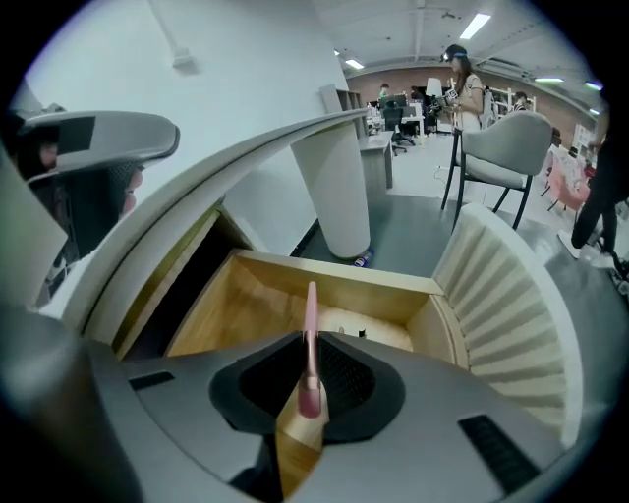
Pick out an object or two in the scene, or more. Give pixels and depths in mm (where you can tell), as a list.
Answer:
- white table leg (339, 187): 579 mm
- slim pink pen (311, 304)

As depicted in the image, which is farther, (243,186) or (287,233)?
(287,233)

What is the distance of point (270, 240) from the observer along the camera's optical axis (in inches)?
33.05

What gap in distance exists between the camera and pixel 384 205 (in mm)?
1173

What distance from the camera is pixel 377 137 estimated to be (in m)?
1.299

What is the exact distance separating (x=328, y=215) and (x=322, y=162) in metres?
0.259

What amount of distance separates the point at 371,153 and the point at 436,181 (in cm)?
119.9

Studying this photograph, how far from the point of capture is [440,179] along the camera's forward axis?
1477mm

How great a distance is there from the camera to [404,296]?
4.53 inches

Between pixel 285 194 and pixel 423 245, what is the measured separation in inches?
35.04

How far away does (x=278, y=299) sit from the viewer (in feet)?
0.835

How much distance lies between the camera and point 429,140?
2.666 meters

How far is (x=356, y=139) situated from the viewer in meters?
0.481

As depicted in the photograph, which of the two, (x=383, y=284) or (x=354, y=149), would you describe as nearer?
(x=383, y=284)

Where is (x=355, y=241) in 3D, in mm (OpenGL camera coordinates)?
(245, 93, -806)

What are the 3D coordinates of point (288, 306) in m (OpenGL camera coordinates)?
(-0.038, -0.080, -0.241)

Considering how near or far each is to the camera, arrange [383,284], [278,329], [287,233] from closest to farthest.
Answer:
[383,284] < [278,329] < [287,233]

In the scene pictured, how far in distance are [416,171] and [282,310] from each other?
2.653 meters
